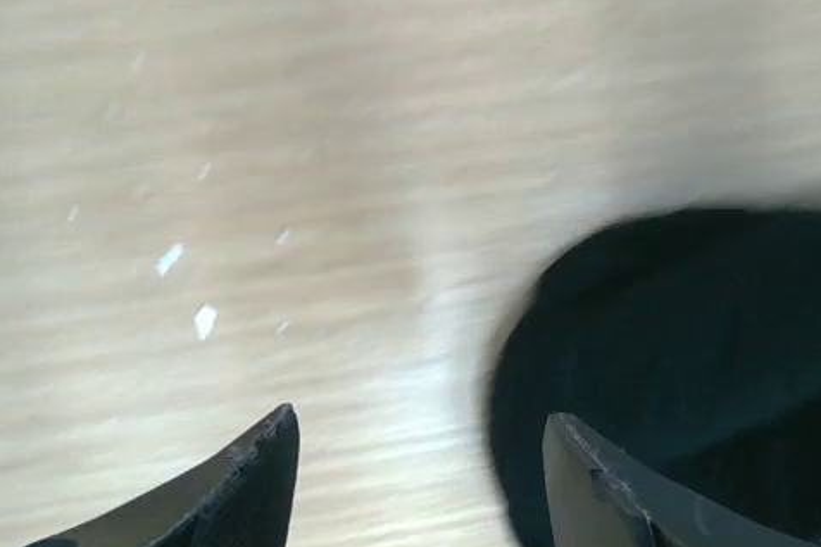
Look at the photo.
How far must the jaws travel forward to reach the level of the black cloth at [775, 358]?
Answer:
7.3 in forward.
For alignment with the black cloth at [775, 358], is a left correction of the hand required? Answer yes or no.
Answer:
No.
